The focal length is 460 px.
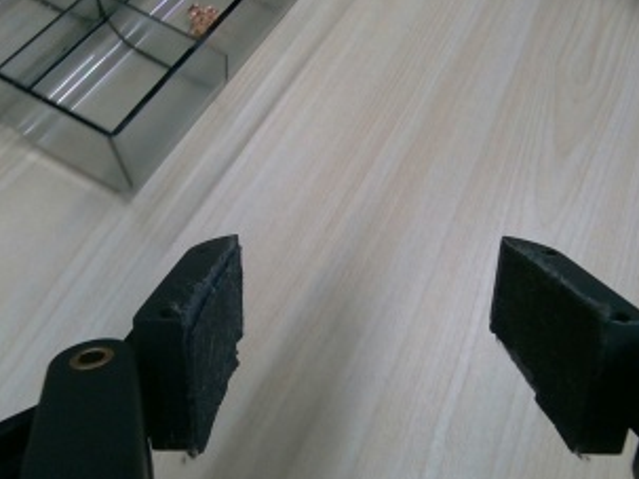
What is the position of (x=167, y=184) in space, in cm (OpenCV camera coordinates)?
(-6.0, -2.2, 18.1)

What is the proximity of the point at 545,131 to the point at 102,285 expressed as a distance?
8.29 inches

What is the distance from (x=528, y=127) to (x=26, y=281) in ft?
0.739

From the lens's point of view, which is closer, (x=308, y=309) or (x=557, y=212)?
(x=308, y=309)

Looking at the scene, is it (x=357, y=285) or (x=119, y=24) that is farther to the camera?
(x=119, y=24)

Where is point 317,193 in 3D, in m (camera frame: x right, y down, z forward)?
(-0.001, -0.019, 0.190)

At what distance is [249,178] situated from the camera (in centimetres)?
18.8

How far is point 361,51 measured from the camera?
22.7 cm

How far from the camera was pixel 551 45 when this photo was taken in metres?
0.252

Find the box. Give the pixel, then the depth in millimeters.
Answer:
[93,72], 195 millimeters

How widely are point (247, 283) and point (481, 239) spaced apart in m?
0.099

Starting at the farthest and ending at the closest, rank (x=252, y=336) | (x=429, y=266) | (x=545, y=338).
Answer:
(x=429, y=266), (x=252, y=336), (x=545, y=338)

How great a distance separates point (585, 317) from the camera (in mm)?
71

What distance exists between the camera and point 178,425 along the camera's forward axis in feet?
0.232

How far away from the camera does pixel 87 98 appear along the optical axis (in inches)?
7.48

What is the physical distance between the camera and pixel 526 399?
0.168 meters

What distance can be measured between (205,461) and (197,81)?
0.131 meters

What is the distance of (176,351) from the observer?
6.8 cm
